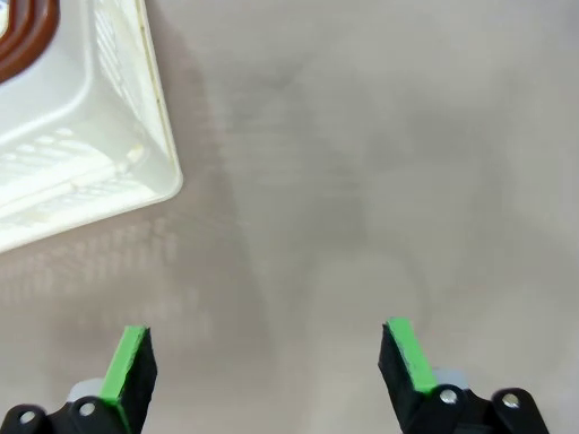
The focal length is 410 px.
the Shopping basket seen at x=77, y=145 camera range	16.9 centimetres
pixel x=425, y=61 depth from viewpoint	32.1 centimetres
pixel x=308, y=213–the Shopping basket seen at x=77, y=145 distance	17.4 centimetres
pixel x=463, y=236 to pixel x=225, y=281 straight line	18.4 centimetres
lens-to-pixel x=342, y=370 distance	28.5 centimetres
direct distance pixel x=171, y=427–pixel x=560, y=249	35.1 centimetres
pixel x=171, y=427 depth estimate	27.4 centimetres
